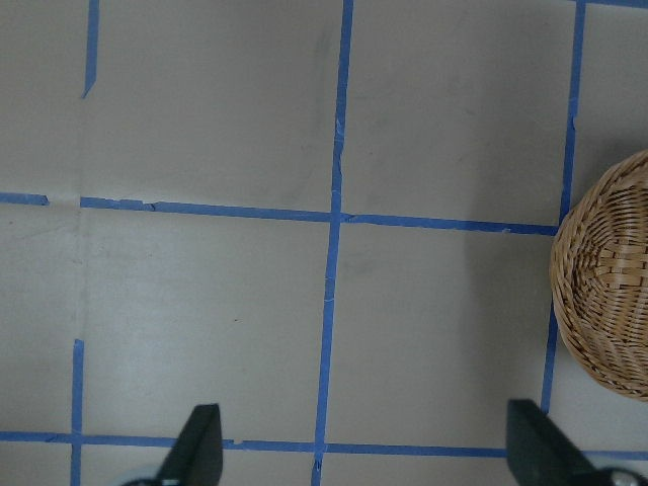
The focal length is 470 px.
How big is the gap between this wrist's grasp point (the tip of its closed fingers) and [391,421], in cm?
35.9

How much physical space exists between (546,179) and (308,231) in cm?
25.0

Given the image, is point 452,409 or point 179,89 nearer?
point 179,89

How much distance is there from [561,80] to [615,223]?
155 mm

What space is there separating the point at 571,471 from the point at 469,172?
0.40 meters

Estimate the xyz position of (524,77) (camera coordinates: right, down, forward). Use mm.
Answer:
(201, -168, 476)

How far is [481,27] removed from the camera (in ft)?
1.54

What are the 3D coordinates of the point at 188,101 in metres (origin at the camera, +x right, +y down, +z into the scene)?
(-0.134, -0.138, 0.459)

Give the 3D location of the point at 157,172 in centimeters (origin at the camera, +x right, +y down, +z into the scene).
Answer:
(-16.5, -6.9, 46.1)

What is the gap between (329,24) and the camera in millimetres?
462

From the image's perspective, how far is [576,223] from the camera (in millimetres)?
415

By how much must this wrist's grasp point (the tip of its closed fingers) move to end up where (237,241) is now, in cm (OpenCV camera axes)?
(-10.0, -5.9, 31.0)

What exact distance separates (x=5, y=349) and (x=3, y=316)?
0.110 ft

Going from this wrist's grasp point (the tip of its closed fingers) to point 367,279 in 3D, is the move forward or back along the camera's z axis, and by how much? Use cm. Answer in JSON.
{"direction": "forward", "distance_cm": 32.0}

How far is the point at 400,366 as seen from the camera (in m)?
0.49

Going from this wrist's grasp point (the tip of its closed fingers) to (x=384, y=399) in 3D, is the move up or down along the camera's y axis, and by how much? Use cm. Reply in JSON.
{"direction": "down", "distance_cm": 10.5}

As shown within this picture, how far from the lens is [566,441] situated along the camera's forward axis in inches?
4.63

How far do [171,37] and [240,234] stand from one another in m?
0.20

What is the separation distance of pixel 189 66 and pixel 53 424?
38.2 centimetres

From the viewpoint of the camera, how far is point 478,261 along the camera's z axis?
1.594ft

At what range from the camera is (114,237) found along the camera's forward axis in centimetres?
46.3

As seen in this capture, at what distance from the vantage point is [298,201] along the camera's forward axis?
1.545 ft

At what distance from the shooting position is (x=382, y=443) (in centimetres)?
49.2
